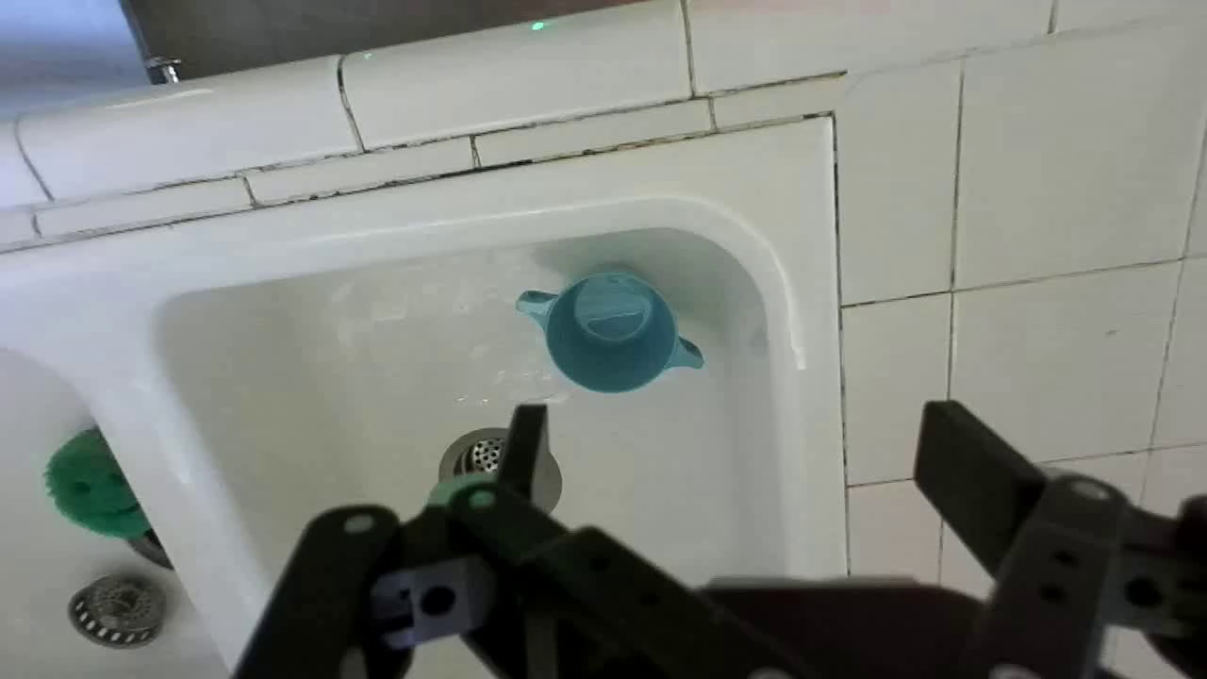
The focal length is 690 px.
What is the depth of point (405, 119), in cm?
32.1
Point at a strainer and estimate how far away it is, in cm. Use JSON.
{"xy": [114, 611], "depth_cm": 66.6}
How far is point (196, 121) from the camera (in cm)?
31.8
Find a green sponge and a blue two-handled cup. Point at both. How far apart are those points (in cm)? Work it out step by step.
Green sponge: at (94, 486), depth ≈ 60.0 cm
Blue two-handled cup: at (612, 349), depth ≈ 54.9 cm
Offset across the image ≈ 46.4 cm
Depth offset = 60.0 - 54.9 = 5.1 cm
Total distance = sqrt(offset across the image^2 + depth offset^2) = sqrt(46.4^2 + 5.1^2) = 46.7 cm
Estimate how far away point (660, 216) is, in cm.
34.5
